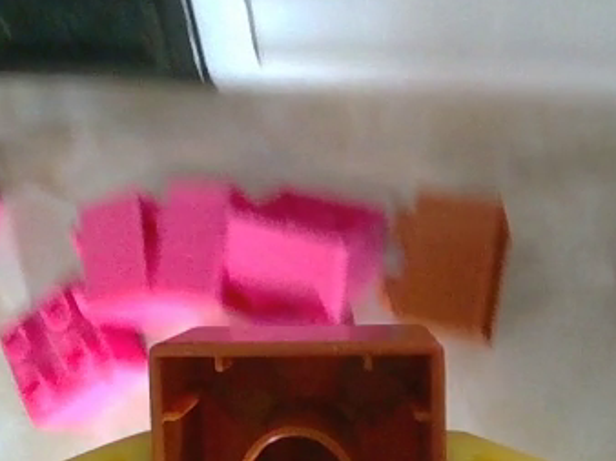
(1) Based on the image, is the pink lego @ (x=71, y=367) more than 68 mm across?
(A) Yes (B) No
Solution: B
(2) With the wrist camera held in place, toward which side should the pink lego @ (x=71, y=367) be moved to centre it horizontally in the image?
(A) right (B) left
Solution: A
